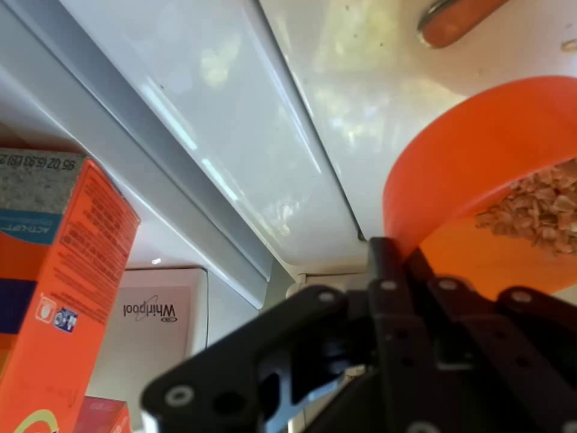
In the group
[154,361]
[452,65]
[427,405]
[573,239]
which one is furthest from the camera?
[154,361]

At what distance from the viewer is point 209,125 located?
26.1 centimetres

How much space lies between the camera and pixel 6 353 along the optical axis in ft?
0.789

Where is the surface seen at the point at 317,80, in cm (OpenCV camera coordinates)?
(1.5, -6.8, 22.1)

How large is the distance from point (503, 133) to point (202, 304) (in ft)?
1.200

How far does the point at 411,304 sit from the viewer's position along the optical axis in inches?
4.50

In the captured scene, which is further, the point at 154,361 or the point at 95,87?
the point at 154,361

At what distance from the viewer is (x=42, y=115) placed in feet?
0.901

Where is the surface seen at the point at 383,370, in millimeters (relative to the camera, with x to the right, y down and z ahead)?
(18, 30, 84)

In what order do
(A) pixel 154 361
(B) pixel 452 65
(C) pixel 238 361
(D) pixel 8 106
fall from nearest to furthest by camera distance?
(C) pixel 238 361 → (B) pixel 452 65 → (D) pixel 8 106 → (A) pixel 154 361

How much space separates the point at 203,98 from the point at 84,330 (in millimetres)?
182

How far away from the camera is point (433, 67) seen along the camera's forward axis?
0.203m

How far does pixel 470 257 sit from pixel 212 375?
143 mm

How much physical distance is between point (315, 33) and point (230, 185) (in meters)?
0.139

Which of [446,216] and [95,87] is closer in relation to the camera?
[446,216]

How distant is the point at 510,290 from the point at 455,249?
7.7cm

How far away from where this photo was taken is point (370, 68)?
0.687 feet

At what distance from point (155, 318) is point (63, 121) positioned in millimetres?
233

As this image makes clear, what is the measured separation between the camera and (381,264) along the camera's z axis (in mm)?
143

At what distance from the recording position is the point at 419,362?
0.284ft

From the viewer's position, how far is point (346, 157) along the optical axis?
0.272m

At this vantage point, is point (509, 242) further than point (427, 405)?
Yes

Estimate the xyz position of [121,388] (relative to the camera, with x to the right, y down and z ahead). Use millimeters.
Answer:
(-169, 174, 457)
